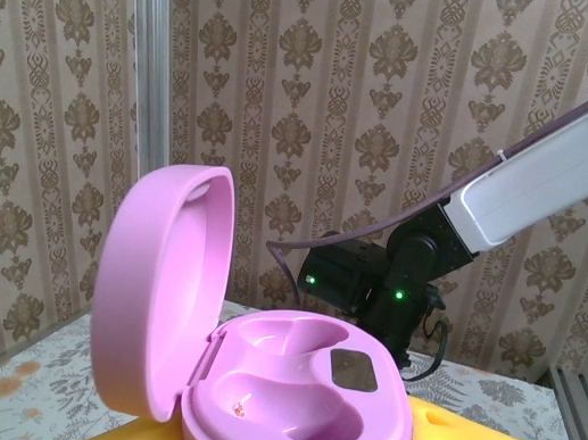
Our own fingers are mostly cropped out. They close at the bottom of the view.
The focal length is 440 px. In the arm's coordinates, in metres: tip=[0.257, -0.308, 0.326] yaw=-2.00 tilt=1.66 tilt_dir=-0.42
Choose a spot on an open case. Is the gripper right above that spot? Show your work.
Open case: pixel (295, 409)
Spot straight below the gripper: (294, 424)
Error right in the picture ≈ -0.001 m
Error up in the picture ≈ -0.010 m (measured parallel to the ground, though from here the point appears above the landing spot)
Picture right, in the arm's axes = (cos(yaw), sin(yaw)) = (cos(-2.00), sin(-2.00)) = (-0.416, -0.909)
Picture up, in the arm's axes = (-sin(yaw), cos(yaw)) = (0.909, -0.416)
Move = error right × picture right + error up × picture up = -0.001 × (-0.416, -0.909) + (-0.010) × (0.909, -0.416) = (-0.009, 0.005) m
New position = tip + move = (0.257, -0.308) + (-0.009, 0.005) = (0.248, -0.303) m
Distance to move = √((-0.009)² + 0.005²) = 0.010 m
Lined up (within 0.02 m)? 0.010 < 0.02, so yes
